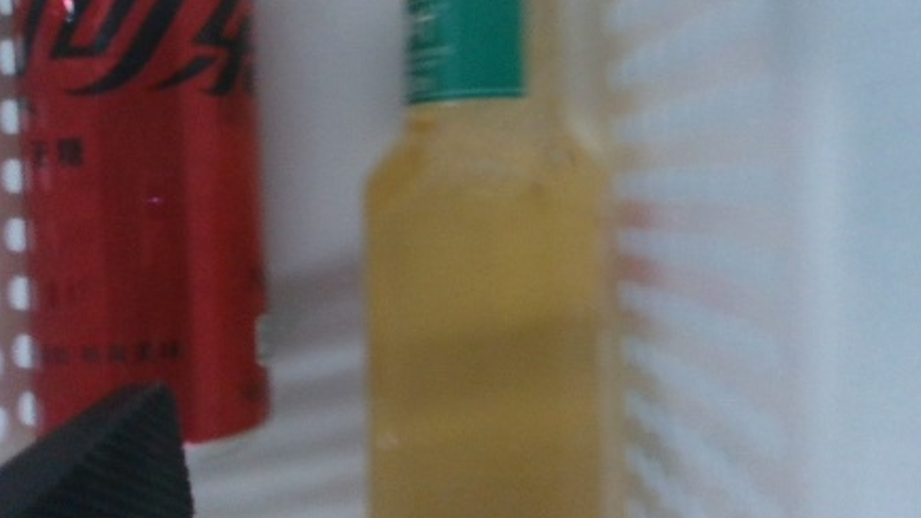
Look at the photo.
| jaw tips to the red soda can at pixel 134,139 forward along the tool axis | 11 centimetres. |
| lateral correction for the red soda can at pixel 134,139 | 9 centimetres to the left. |
